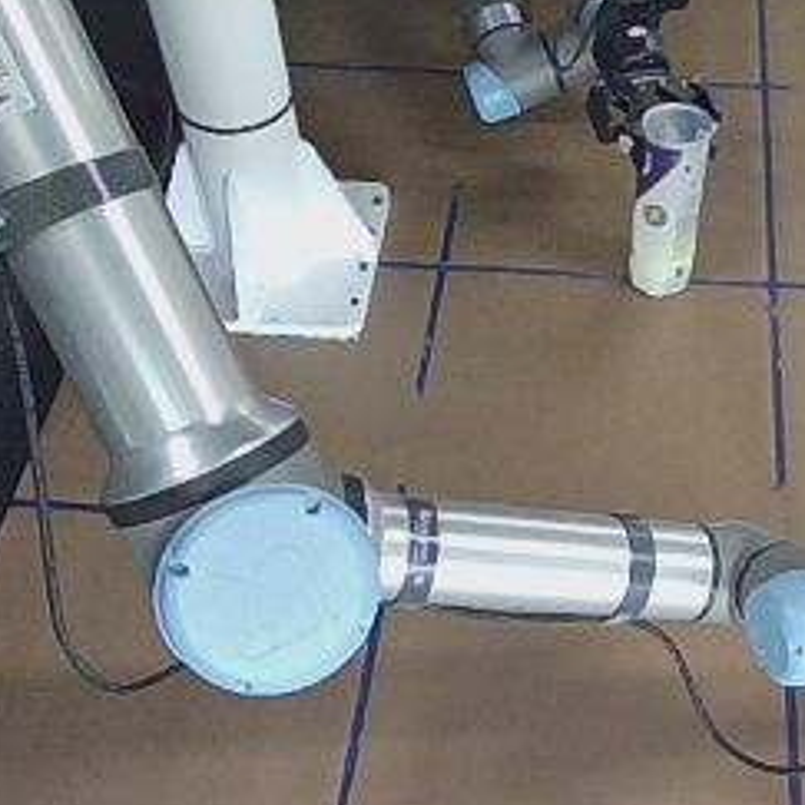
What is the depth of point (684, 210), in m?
1.35
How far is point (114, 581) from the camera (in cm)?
121.6
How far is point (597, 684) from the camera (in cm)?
114.8
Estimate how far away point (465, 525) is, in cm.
83.9
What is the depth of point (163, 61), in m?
1.25
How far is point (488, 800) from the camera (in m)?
1.08
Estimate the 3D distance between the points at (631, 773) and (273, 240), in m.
0.73
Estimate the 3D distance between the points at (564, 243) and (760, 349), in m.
0.29
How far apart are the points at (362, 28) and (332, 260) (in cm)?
54.6
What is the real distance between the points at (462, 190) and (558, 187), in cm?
12.3
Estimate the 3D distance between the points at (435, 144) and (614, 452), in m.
0.59
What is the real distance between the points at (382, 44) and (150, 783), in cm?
117.0
